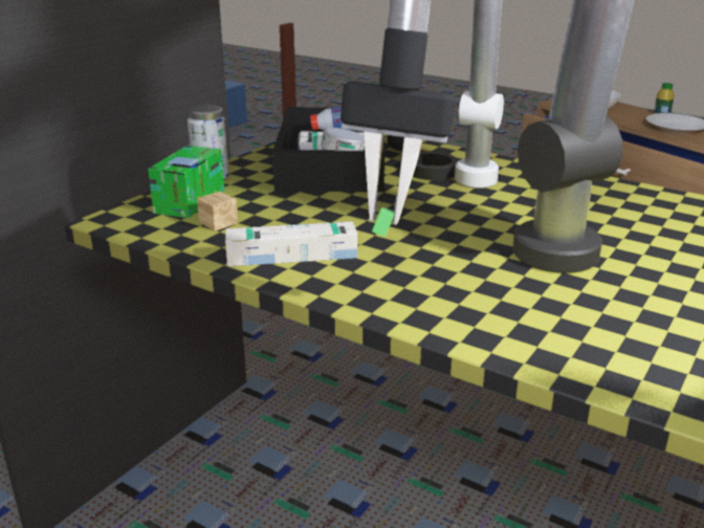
[request] Where along the depth axis is the cube at (217, 211), counting from the camera?
[reply] 1.23 m
[request] Where along the depth axis is the box at (290, 243), counting from the camera?
[reply] 1.12 m
[request] Where along the depth axis is the point at (325, 255), counting from the camera?
[reply] 1.14 m
[request] Where along the depth axis is the can at (342, 139), counting from the camera?
[reply] 1.43 m
[request] Where along the depth axis is the point at (177, 173), counting from the camera?
[reply] 1.25 m
[request] Where along the depth axis is the point at (237, 244), counting from the camera?
[reply] 1.11 m
